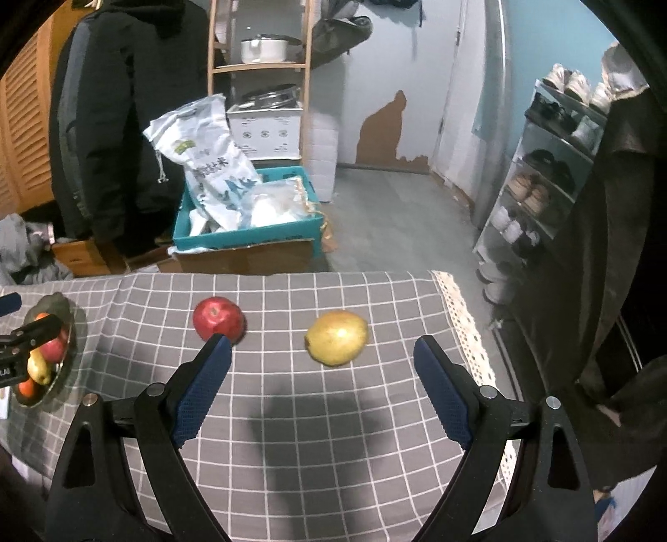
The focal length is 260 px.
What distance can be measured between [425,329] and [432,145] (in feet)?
5.479

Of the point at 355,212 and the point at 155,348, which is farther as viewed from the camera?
the point at 355,212

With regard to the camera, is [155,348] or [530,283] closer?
[155,348]

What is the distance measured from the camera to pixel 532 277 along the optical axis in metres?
0.594

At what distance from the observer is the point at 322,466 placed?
23.6cm

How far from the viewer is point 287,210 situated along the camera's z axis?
594 millimetres

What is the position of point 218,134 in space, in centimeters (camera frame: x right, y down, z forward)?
(-26.7, -34.7, 55.8)

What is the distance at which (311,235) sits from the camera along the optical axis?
0.596 meters

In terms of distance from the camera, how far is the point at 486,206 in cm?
117.9

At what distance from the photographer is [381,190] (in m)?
1.454

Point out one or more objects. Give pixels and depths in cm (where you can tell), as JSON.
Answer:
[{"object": "shoe rack", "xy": [542, 186]}, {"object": "dark glass bowl", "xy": [67, 308]}, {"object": "yellow pear", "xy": [337, 338], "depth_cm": 30.1}, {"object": "red apple", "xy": [218, 318], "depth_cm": 30.6}]

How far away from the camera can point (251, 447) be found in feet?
0.806

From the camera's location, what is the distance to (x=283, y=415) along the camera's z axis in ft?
0.930

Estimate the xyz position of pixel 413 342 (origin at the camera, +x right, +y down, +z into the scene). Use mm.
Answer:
(134, 107, 353)

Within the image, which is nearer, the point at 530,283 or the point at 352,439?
the point at 352,439

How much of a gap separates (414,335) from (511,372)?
641mm

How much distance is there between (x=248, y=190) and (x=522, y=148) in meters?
1.017

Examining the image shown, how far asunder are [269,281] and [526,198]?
38.75 inches
